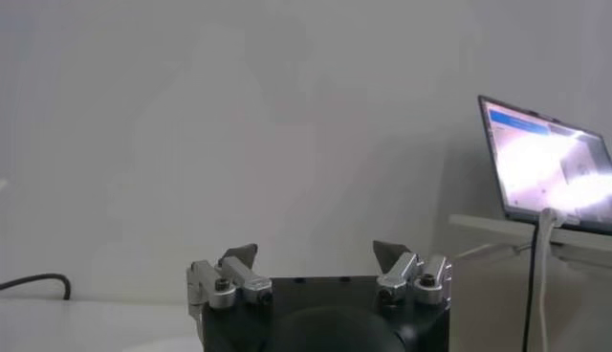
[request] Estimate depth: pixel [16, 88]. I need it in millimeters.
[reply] I'd say 448 mm.
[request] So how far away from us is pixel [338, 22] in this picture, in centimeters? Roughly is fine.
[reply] Close to 61 cm.
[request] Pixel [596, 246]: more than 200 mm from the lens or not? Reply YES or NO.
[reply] YES
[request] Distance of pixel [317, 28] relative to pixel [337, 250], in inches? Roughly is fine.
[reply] Straight line: 17 in.
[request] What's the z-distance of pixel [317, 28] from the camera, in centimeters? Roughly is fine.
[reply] Close to 60 cm.
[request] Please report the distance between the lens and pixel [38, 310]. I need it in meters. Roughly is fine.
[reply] Its depth is about 0.43 m.
